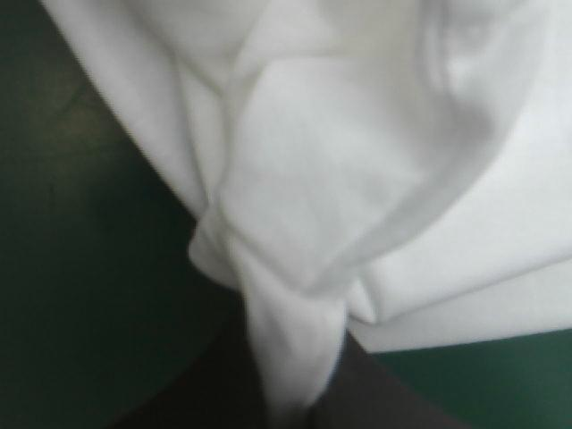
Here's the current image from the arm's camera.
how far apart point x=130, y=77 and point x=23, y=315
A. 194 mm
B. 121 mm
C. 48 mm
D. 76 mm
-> D
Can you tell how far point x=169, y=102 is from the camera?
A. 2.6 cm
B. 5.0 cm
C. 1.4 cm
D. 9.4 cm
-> D
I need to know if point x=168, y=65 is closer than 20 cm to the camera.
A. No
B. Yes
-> B
